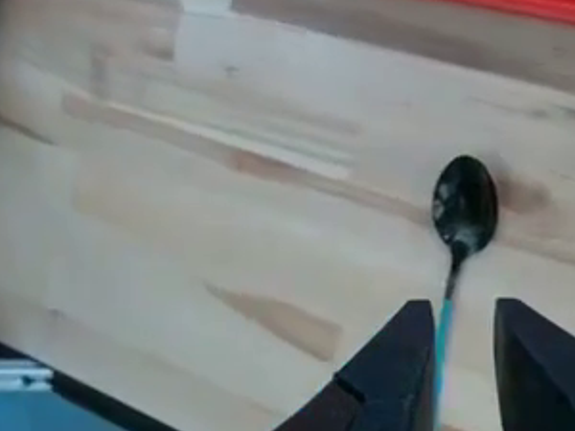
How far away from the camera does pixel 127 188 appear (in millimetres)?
504

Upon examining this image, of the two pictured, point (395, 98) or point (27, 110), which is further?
point (27, 110)

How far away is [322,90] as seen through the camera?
1.339 feet

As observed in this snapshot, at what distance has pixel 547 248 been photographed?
13.59 inches

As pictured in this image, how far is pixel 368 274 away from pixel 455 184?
0.303 feet

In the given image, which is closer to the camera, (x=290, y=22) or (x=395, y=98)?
(x=395, y=98)

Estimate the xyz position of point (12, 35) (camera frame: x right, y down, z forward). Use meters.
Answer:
(-0.213, -0.143, 0.544)

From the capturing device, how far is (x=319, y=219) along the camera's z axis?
1.384 feet

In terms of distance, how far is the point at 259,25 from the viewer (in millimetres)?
426

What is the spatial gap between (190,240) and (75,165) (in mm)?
120

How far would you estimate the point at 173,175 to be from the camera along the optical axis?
1.574 ft

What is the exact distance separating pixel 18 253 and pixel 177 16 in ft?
0.834

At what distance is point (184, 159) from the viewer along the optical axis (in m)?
0.472

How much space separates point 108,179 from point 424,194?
256 mm

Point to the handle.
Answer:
(441, 351)

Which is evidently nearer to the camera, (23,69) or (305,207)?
(305,207)

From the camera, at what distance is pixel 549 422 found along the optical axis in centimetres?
7.2

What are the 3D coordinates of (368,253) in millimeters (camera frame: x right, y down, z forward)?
(54, 25, 406)
